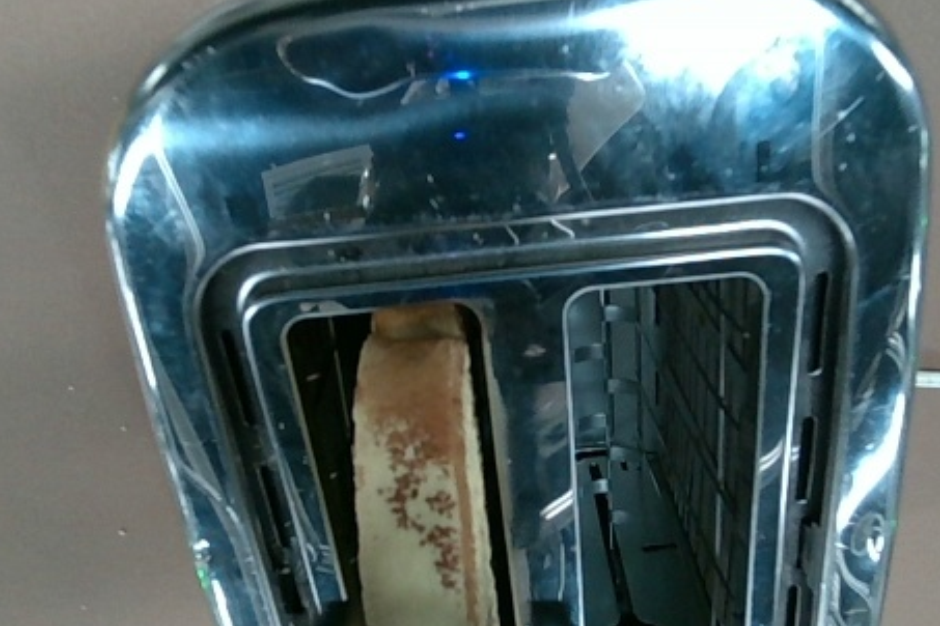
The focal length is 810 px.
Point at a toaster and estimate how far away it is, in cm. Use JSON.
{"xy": [642, 150], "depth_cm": 13.5}
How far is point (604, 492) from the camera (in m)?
0.321
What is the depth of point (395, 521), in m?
0.135
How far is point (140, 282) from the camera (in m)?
0.145
